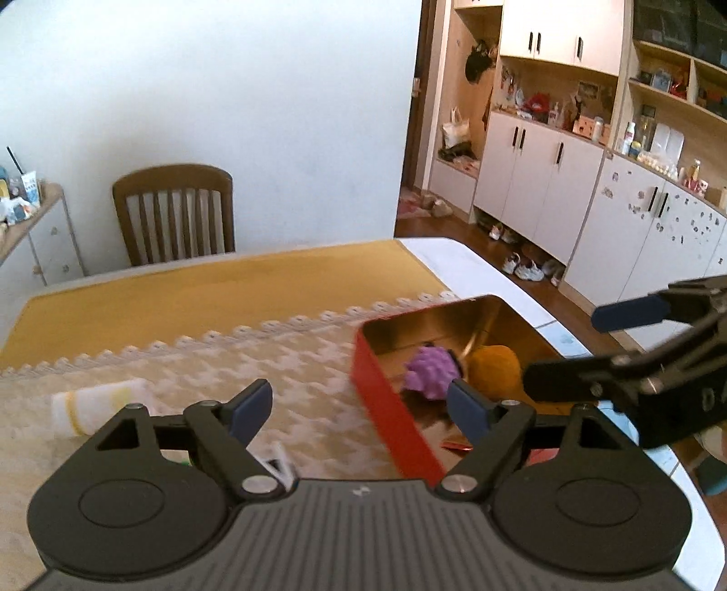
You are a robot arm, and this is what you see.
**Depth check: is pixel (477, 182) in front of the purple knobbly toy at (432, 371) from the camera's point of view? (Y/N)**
N.

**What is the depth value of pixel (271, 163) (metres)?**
Its depth is about 1.078 metres.

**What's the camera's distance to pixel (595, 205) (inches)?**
61.5 inches.

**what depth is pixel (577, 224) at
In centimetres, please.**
That's 172.4 centimetres.

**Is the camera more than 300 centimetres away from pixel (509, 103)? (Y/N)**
N.

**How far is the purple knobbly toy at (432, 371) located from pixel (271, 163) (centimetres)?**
Approximately 102.6 centimetres.

